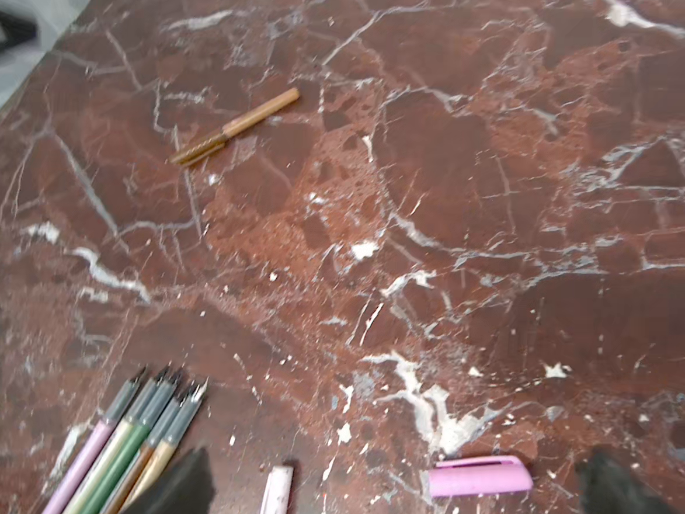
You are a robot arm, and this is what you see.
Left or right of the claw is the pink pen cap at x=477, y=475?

Right

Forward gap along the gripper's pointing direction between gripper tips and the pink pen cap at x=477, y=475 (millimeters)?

86 mm

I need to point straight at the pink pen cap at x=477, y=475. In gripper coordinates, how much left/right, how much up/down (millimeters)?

53 mm to the right, 130 mm down

